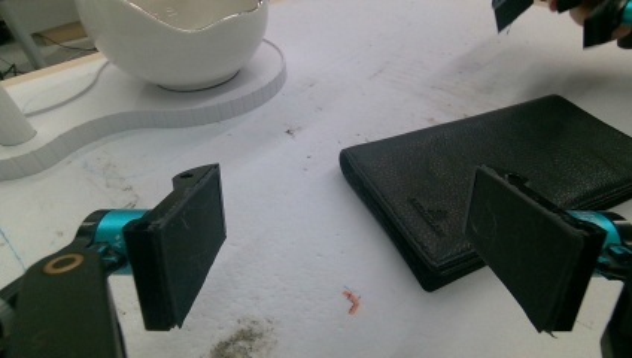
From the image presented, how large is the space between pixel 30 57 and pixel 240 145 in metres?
1.668

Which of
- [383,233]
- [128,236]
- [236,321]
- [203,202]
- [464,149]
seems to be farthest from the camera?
[464,149]

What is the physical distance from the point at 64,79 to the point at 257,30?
0.191m

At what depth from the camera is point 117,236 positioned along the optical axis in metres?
0.075

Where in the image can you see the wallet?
[506,163]

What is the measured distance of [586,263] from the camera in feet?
0.211

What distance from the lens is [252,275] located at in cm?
15.4

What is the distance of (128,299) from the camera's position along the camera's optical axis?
0.457ft

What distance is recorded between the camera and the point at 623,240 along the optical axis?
2.86 inches

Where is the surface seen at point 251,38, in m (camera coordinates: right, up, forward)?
(-0.048, 0.106, 0.245)

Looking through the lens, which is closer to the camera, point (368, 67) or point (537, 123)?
point (537, 123)

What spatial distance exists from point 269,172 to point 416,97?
155 mm

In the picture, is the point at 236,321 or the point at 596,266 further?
the point at 236,321

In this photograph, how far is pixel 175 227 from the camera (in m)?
0.073

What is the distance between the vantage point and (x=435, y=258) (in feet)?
0.472

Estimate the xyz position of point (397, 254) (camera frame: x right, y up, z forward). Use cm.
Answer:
(4.2, -3.9, 16.4)

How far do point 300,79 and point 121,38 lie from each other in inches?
5.91

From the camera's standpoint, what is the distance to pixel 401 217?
0.527 ft

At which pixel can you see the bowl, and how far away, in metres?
(175, 38), 0.209 metres
